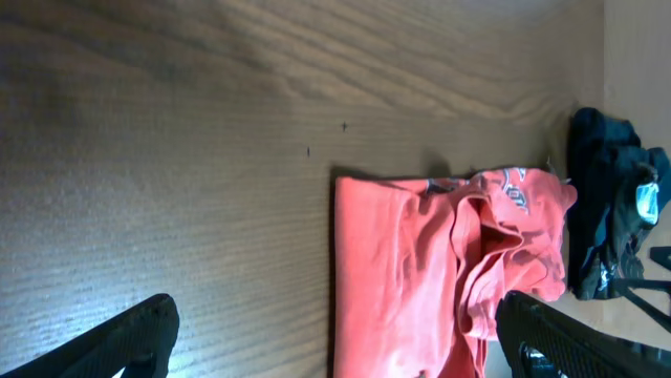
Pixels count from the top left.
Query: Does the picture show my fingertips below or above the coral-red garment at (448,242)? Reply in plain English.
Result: In the picture, the fingertips are below the coral-red garment at (448,242).
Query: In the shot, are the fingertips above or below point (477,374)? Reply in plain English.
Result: The fingertips appear above point (477,374) in the shot.
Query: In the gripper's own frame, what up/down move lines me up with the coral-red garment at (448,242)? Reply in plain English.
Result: In the gripper's frame, the vertical correction needed to align with the coral-red garment at (448,242) is 9.3 cm down.
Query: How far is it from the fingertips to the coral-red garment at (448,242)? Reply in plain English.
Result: The coral-red garment is located 21.3 cm from the end effector's fingertips.
